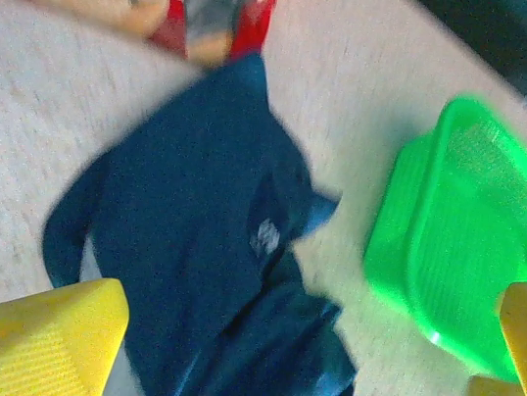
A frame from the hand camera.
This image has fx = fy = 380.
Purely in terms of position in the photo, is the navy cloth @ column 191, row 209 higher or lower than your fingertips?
In the photo, the navy cloth @ column 191, row 209 appears higher than the fingertips.
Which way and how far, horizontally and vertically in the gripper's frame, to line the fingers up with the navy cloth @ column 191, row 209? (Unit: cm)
It's 9.4 centimeters to the left and 9.5 centimeters down in the gripper's frame.
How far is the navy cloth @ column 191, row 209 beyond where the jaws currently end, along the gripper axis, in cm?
Close to 17.6 centimeters.
